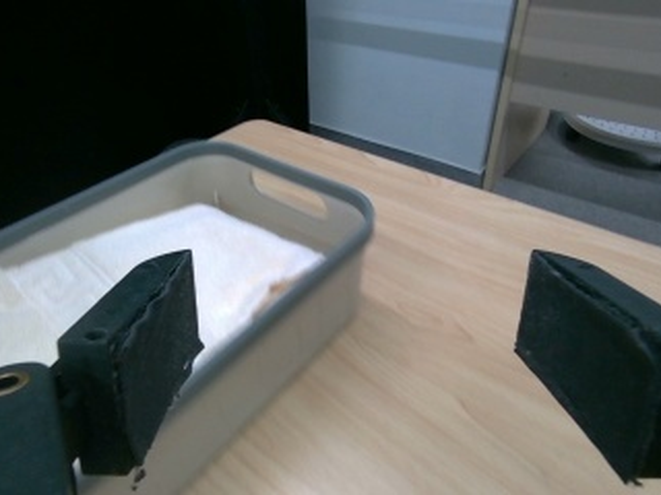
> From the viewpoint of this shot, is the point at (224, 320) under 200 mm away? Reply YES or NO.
NO
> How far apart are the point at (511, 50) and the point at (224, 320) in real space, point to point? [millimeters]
1262
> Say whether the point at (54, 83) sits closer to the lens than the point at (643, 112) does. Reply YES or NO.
YES
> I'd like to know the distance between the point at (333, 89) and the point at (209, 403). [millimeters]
1517
